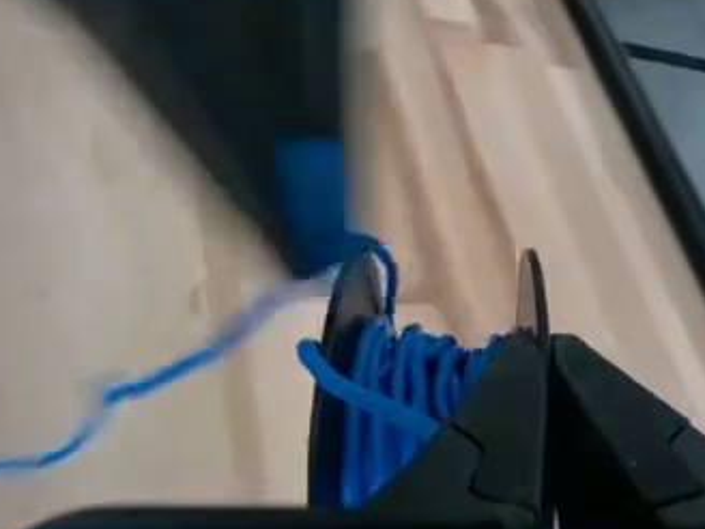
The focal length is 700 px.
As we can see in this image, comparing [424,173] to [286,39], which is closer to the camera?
[286,39]

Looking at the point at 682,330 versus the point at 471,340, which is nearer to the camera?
the point at 471,340

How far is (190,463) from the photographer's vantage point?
0.288 meters

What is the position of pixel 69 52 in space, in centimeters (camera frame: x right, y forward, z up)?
(-13.7, 36.9, 10.5)

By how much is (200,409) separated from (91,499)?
0.163ft

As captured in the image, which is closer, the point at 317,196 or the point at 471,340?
the point at 317,196

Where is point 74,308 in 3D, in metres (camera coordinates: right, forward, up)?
(-0.110, 0.305, -0.018)

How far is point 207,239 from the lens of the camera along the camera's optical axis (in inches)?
13.37

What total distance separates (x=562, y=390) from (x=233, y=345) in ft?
0.813

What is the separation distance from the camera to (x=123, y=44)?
85 mm

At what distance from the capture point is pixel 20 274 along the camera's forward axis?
12.03 inches

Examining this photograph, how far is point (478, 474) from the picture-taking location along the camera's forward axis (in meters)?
0.062

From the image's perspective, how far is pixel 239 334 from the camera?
321 millimetres

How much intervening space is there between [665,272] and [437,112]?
0.599ft

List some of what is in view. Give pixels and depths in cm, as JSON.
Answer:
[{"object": "tabletop", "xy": [149, 459], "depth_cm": 28.4}]

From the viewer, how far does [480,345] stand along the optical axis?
358 mm

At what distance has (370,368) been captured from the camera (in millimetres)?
127
